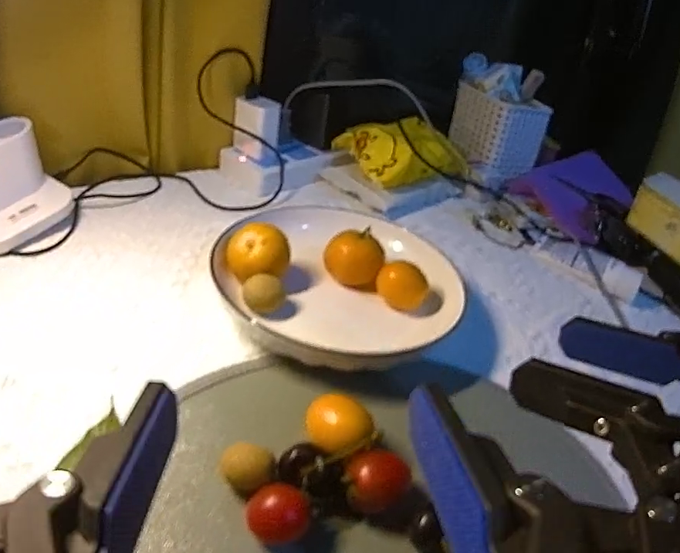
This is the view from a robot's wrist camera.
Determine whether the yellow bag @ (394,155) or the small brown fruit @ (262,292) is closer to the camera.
the small brown fruit
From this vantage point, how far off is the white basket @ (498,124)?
52.6 cm
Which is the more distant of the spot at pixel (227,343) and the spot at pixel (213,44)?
the spot at pixel (213,44)
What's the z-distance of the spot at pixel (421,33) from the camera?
66.6 cm
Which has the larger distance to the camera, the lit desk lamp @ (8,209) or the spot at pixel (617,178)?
the spot at pixel (617,178)
